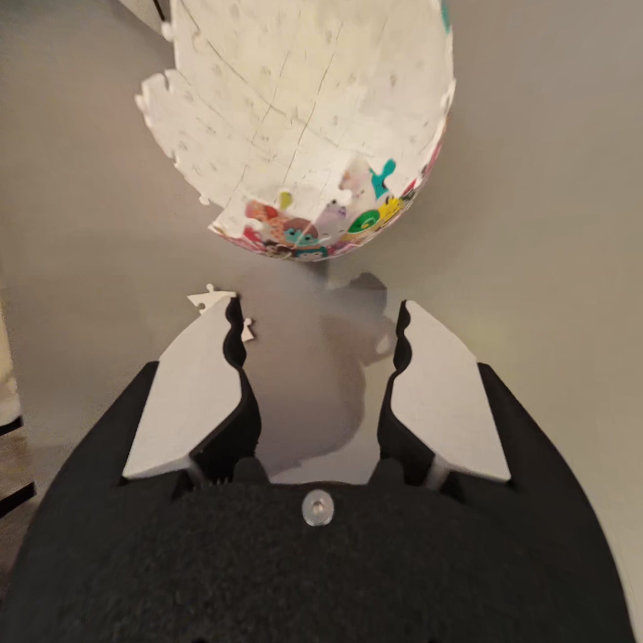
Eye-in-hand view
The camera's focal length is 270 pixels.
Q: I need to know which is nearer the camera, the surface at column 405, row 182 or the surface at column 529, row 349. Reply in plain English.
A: In this photo, of the surface at column 405, row 182 and the surface at column 529, row 349, the one closer to the camera is the surface at column 405, row 182.
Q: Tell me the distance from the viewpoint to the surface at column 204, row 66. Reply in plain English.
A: The surface at column 204, row 66 lies at roughly 10.9 cm from the camera.
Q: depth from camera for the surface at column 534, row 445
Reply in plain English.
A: From the viewpoint of this photo, the surface at column 534, row 445 is 6.4 cm away.
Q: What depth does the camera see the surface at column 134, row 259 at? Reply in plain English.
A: From where the picture was taken, the surface at column 134, row 259 is about 23.4 cm away.
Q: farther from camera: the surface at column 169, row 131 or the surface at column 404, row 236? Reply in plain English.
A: Of the two, the surface at column 169, row 131 and the surface at column 404, row 236, the farther is the surface at column 404, row 236.
